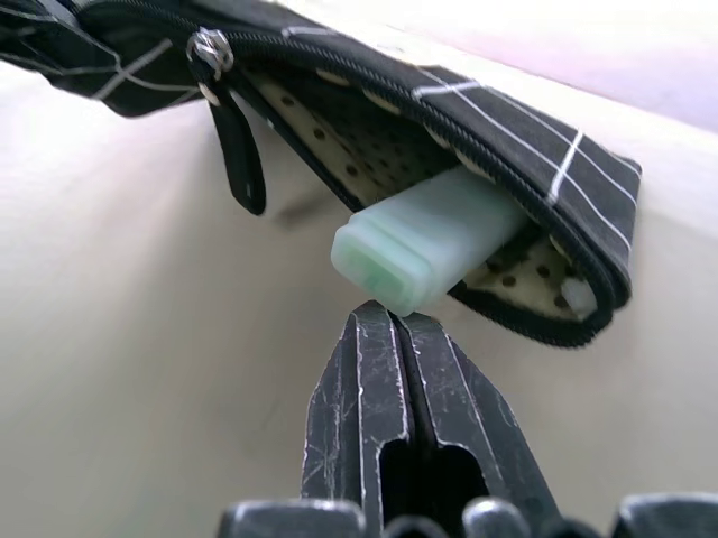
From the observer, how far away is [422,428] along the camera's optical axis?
6.0 centimetres

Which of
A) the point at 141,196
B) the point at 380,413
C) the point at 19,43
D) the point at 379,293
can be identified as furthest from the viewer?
the point at 141,196

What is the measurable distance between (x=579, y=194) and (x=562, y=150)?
1.9 centimetres

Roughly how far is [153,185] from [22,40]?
8.2cm

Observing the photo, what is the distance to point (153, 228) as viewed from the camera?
19.9cm

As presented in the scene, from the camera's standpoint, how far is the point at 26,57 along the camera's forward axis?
14.1 centimetres

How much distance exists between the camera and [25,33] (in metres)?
0.135

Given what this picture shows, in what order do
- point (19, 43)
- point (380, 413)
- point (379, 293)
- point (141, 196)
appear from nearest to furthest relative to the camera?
point (380, 413) → point (379, 293) → point (19, 43) → point (141, 196)

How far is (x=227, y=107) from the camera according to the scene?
0.438ft

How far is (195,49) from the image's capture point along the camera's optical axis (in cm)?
11.8

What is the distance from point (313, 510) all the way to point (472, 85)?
108mm

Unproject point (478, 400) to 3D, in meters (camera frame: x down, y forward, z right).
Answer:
(0.019, 0.065, 0.018)

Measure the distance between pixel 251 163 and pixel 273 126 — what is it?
0.071 feet

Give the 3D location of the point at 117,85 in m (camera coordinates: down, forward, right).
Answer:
(-0.067, 0.160, -0.086)

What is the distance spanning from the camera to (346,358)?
2.81 inches

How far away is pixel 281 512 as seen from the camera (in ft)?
0.157

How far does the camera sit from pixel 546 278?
0.126 meters

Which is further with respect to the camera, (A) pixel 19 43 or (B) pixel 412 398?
(A) pixel 19 43

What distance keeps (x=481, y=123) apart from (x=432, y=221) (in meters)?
0.025

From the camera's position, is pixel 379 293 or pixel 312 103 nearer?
pixel 379 293

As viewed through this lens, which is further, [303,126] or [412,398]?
[303,126]

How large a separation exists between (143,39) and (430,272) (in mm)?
124

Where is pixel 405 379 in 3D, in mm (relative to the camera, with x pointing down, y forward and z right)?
(17, 67, 8)
